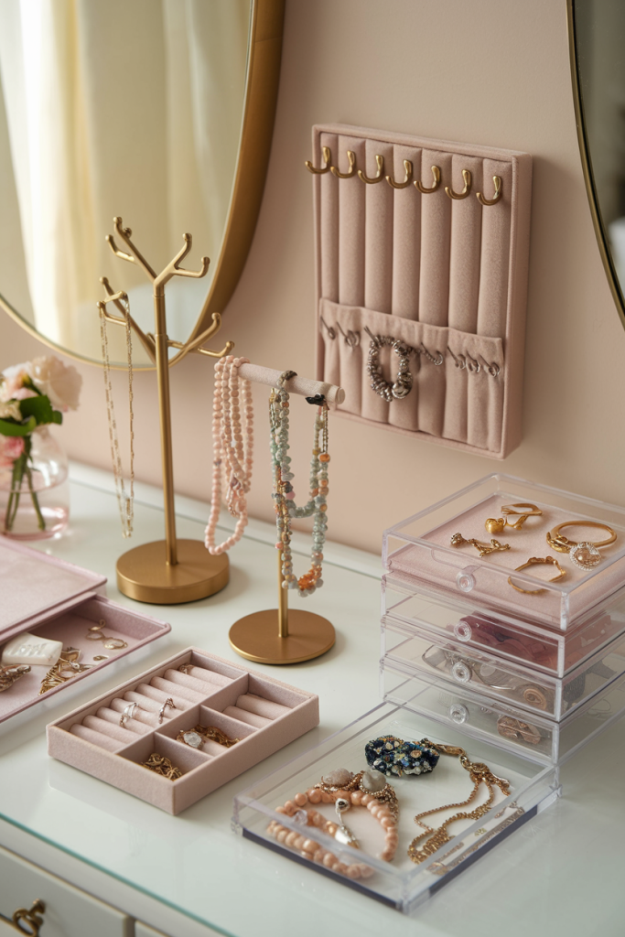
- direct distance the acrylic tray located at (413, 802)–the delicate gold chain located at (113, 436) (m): 0.56
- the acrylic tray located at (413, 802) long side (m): 0.21
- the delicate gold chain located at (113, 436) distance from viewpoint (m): 1.55
